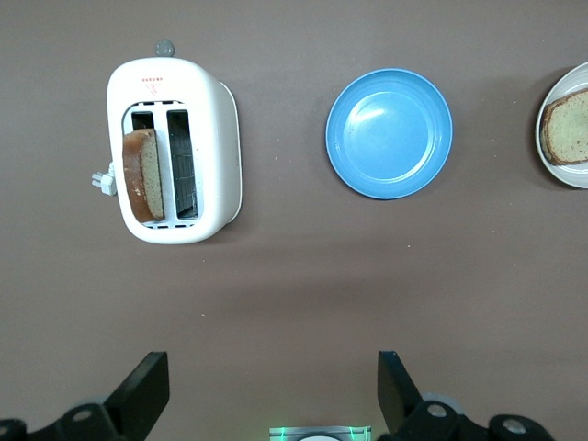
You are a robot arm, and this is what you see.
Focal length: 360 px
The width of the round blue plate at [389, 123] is 19.6 centimeters.
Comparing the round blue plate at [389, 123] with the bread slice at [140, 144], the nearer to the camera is the bread slice.
